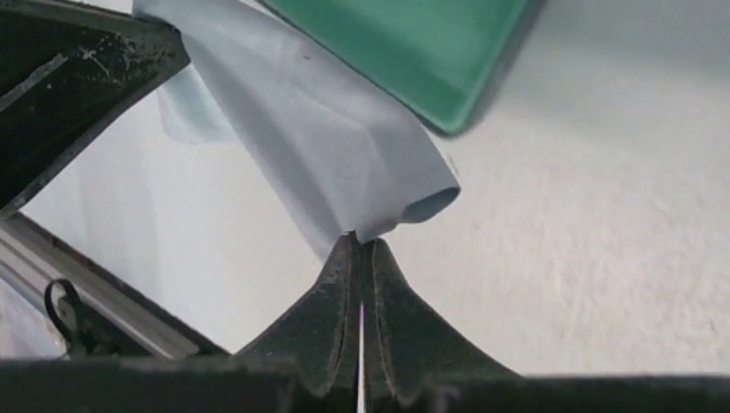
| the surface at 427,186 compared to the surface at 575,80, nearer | The surface at 427,186 |
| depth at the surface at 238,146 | 309 millimeters |
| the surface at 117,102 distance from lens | 178 millimeters |
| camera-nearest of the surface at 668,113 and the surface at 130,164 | The surface at 668,113 |
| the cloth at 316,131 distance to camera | 157 millimeters |
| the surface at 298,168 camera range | 161 millimeters |
